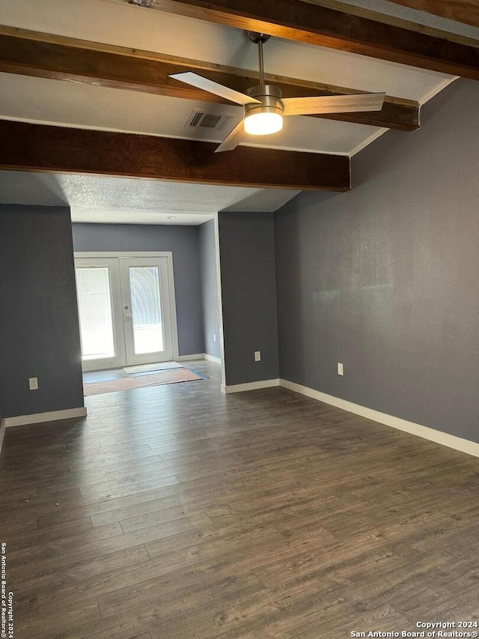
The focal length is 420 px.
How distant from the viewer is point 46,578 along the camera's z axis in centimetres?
195

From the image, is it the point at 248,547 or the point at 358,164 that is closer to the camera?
the point at 248,547

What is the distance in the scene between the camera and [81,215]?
6371 mm

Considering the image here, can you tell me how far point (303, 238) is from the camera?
189 inches

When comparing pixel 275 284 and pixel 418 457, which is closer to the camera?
pixel 418 457

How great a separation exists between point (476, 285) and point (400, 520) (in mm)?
1695

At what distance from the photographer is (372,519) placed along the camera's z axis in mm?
2285

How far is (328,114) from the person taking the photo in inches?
117

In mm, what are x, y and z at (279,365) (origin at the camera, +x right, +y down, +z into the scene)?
(530, 604, 5516)

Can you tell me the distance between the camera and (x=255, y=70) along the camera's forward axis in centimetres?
263

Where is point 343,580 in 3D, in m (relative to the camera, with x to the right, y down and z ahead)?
(0.46, 1.15, 1.83)

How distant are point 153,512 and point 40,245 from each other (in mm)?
3084

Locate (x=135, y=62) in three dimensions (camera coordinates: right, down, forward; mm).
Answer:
(-588, -1446, 2348)

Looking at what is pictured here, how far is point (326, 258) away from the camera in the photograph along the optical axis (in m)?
4.48

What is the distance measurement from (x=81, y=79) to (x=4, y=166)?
39.4 inches

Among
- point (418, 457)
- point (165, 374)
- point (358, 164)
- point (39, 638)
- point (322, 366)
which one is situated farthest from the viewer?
point (165, 374)

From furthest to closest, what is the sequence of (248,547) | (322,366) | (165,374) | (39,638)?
(165,374) > (322,366) > (248,547) > (39,638)

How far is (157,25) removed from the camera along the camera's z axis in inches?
86.4

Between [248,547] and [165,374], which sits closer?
[248,547]

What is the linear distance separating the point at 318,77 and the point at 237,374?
3.47 m

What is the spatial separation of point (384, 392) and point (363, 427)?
1.24 ft

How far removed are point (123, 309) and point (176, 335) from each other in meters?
1.08

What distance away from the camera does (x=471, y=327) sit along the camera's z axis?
301 cm
